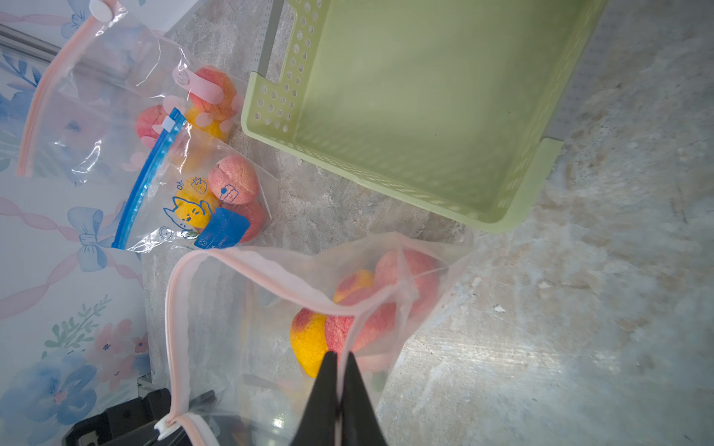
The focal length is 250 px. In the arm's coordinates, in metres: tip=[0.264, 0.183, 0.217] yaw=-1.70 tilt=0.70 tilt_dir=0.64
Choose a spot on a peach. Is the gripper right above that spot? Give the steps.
Peach: at (234, 184)
Going straight down, the gripper lands at: (438, 276)
Gap right in the picture ≈ -0.231 m
Gap up in the picture ≈ 0.100 m
Picture right, in the arm's axes = (cos(yaw), sin(yaw)) = (cos(-1.70), sin(-1.70)) = (-0.129, -0.992)
Picture up, in the arm's axes = (-sin(yaw), cos(yaw)) = (0.992, -0.129)
Move = gap right × picture right + gap up × picture up = -0.231 × (-0.129, -0.992) + 0.100 × (0.992, -0.129) = (0.129, 0.216) m
Goal = tip + move = (0.264, 0.183) + (0.129, 0.216) = (0.393, 0.399) m
Length of the move = √(0.129² + 0.216²) = 0.252 m
Lined up (within 0.02 m)? 0.252 ≥ 0.02, so no
